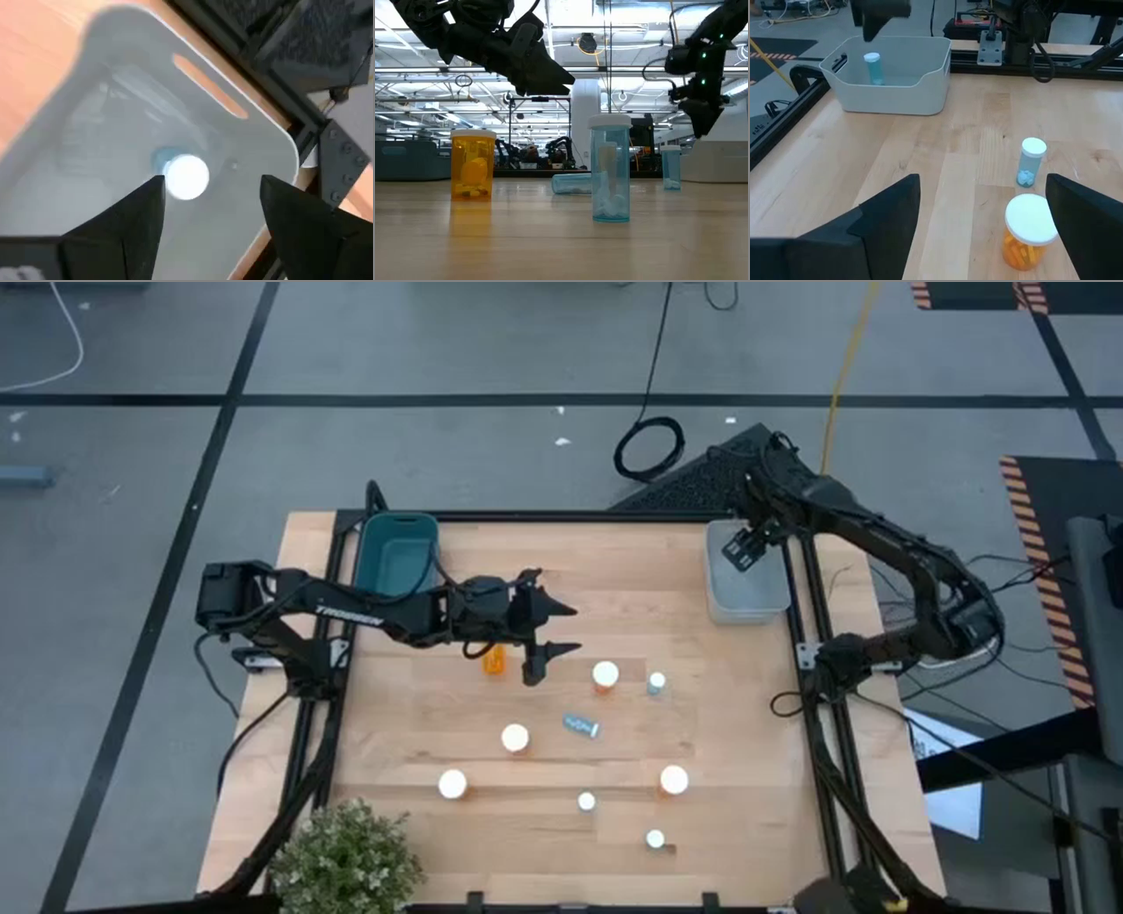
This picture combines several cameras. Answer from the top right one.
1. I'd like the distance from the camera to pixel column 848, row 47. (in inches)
About 18.8 inches
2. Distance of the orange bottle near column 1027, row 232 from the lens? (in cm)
About 18.9 centimeters
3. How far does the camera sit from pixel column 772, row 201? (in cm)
About 31.7 centimeters
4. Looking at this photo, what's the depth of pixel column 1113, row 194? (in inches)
About 10.9 inches
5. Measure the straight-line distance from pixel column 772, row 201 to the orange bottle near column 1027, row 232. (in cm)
About 29.3 centimeters
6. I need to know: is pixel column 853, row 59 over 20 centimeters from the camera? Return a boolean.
True
